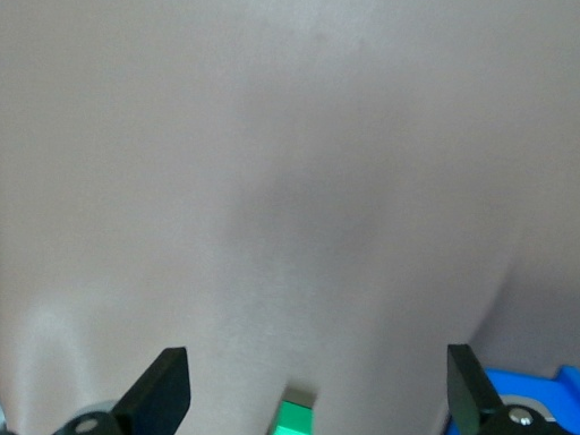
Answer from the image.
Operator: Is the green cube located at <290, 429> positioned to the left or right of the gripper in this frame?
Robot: left
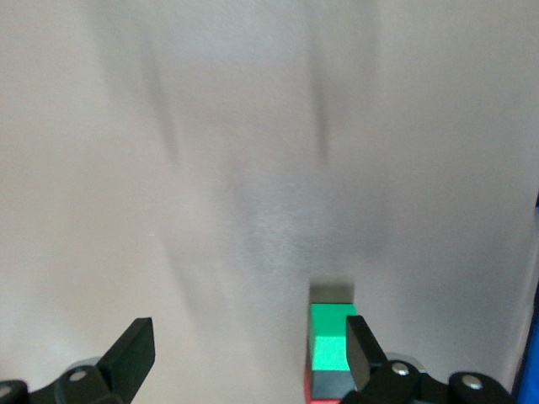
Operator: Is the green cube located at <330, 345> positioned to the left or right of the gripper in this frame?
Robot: right
